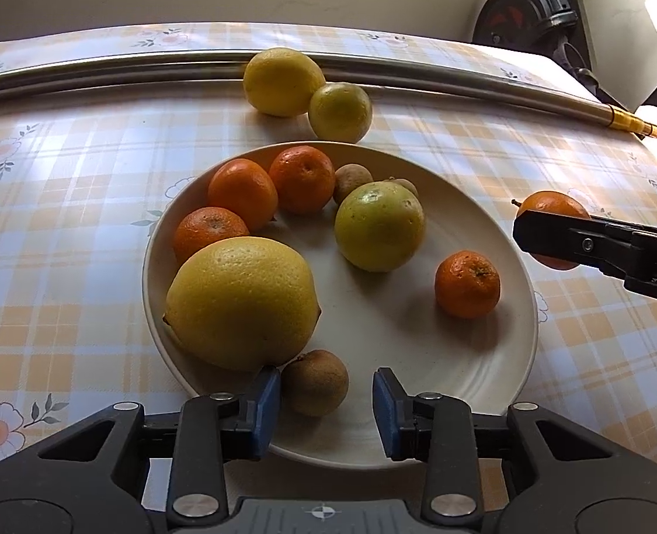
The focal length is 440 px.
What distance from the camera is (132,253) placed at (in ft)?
0.737

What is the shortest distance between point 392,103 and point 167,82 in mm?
205

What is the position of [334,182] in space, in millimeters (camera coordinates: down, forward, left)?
(-49, 249, -3)

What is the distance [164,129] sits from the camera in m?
0.301

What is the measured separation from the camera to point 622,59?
1029 mm

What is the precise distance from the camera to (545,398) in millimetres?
206

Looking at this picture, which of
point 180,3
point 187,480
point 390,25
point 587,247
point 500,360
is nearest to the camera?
point 187,480

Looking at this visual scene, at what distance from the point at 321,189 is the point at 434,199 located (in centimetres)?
7.6

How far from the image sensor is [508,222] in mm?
296

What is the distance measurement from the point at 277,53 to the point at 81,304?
22.3cm

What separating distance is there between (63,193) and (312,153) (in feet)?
0.540

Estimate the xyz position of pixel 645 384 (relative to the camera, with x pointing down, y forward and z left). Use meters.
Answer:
(0.074, 0.220, -0.204)

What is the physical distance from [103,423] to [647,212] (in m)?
0.470

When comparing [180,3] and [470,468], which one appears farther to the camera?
[180,3]

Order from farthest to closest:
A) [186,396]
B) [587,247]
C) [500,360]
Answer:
[500,360] → [186,396] → [587,247]

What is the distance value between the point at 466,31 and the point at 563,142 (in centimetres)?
135.4

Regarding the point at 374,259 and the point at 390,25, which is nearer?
the point at 374,259

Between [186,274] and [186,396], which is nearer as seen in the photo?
[186,274]

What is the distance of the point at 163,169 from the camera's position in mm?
272

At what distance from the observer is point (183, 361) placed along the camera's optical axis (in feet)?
0.541

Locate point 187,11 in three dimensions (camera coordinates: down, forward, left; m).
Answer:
(-0.865, 1.236, 0.474)

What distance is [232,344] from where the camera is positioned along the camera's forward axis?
15.2 centimetres

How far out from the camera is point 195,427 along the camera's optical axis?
0.084 metres
